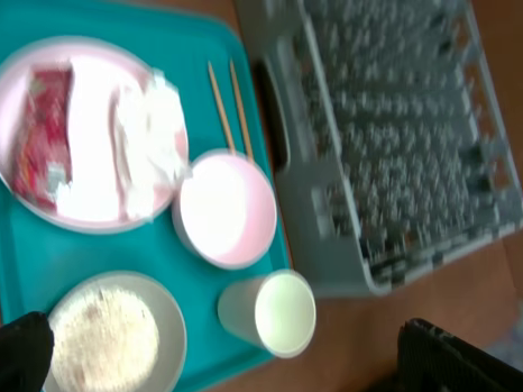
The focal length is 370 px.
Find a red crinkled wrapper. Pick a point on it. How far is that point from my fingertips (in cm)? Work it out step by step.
Where the fingertips would meet: pixel (222, 332), depth ~ 9.5 cm
Red crinkled wrapper: pixel (42, 156), depth ~ 31.3 cm
Ahead = object depth - fingertip depth = 31.3 - 9.5 = 21.8 cm
Right of the fingertips ~ -15.8 cm
Down from the fingertips ~ -7.4 cm
Distance = sqrt(ahead**2 + right**2 + down**2) = sqrt(21.8**2 + (-15.8)**2 + (-7.4)**2) = 27.9 cm
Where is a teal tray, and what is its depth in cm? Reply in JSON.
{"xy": [47, 257], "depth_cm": 32.0}
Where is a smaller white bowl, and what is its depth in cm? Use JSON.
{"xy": [223, 202], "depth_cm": 42.0}
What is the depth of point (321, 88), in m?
0.415
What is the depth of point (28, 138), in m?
0.302
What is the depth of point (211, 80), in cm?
44.9
